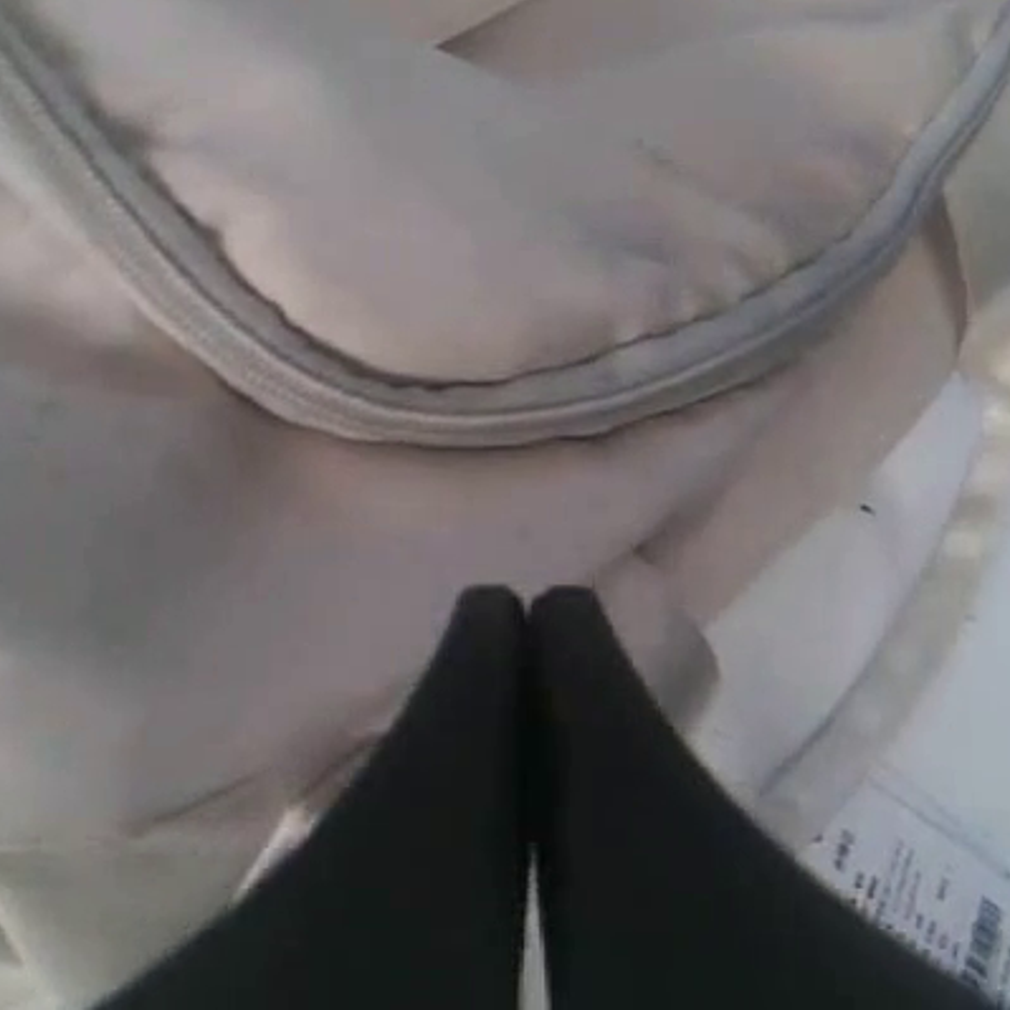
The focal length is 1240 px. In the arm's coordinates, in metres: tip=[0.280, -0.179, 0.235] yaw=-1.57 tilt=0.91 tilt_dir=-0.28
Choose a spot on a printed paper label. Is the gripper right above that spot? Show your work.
Printed paper label: pixel (942, 897)
Spot straight below the gripper: (204, 901)
Error right in the picture ≈ 0.222 m
Error up in the picture ≈ 0.010 m
Picture right, in the arm's axes = (cos(yaw), sin(yaw)) = (cos(-1.57), sin(-1.57)) = (0.001, -1.000)
Picture up, in the arm's axes = (-sin(yaw), cos(yaw)) = (1.000, 0.001)
Move = error right * picture right + error up * picture up = 0.222 * (0.001, -1.000) + 0.010 * (1.000, 0.001) = (0.010, -0.222) m
Goal = tip + move = (0.280, -0.179) + (0.010, -0.222) = (0.290, -0.401) m
Length of the move = sqrt(0.010^2 + (-0.222)^2) = 0.222 m
Lined up (within 0.02 m)? 0.222 >= 0.02, so no
